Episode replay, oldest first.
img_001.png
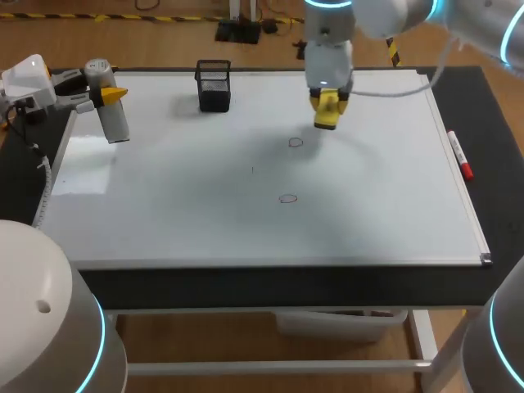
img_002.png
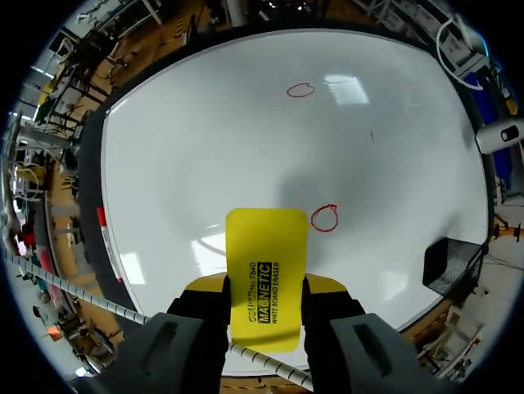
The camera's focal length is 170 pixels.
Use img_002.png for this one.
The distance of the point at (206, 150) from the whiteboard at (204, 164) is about 0.018 m.
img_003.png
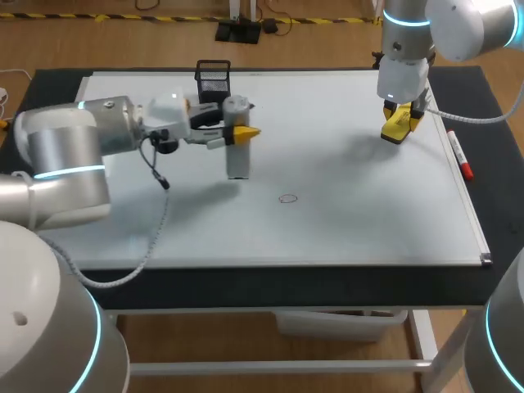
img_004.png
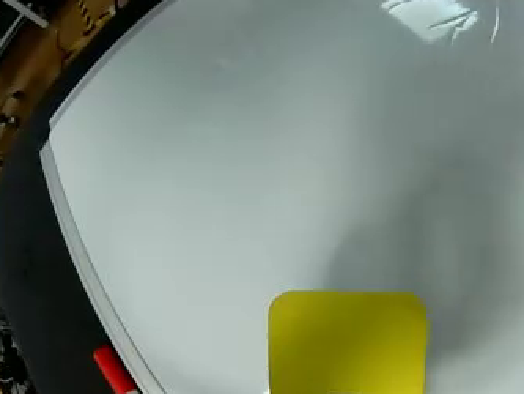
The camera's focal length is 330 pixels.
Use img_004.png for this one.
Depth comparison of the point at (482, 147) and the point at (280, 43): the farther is the point at (280, 43).
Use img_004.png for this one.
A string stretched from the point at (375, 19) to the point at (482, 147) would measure 0.105 m.
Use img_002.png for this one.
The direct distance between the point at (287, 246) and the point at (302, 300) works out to 0.034 m.
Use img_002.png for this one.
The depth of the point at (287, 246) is 0.092 m.
